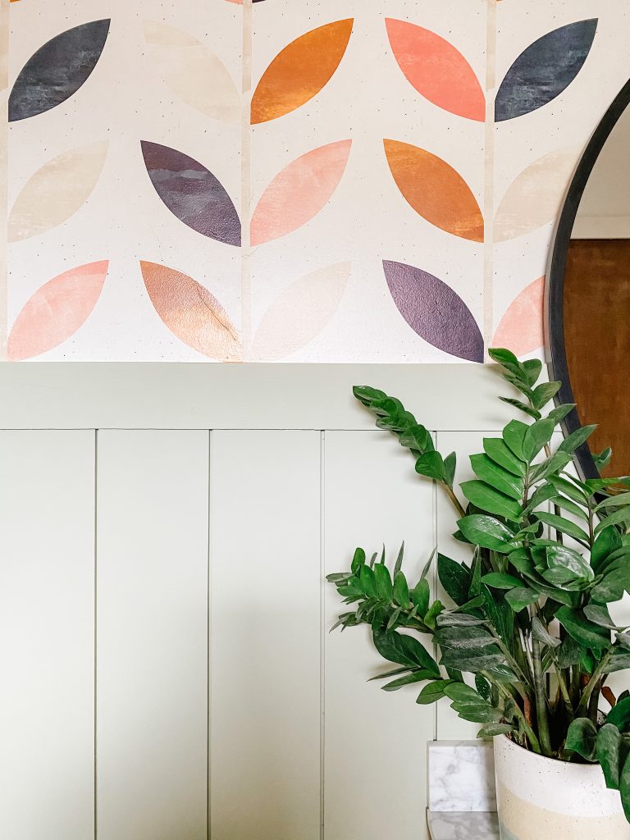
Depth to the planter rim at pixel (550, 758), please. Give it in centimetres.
91.7
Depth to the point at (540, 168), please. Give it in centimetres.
110.2
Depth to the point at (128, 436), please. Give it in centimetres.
111.2
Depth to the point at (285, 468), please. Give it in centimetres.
111.2
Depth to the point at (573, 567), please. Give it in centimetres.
84.8
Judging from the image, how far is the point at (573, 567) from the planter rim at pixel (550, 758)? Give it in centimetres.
24.4
